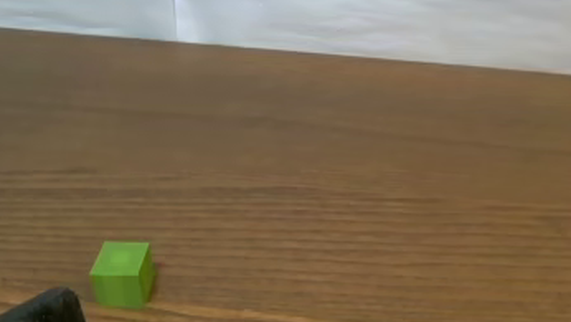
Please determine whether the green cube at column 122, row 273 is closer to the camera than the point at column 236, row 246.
Yes.
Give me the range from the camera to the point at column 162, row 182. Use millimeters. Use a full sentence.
Relative to the camera, the point at column 162, row 182 sits at a depth of 426 millimeters.
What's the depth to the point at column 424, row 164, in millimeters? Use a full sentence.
The range from the camera to the point at column 424, row 164 is 444 millimeters.
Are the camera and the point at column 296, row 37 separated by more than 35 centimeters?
Yes.
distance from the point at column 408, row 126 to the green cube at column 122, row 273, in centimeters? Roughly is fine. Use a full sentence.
Measured point to point, the point at column 408, row 126 and the green cube at column 122, row 273 are 29 centimeters apart.
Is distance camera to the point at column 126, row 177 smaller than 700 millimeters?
Yes.
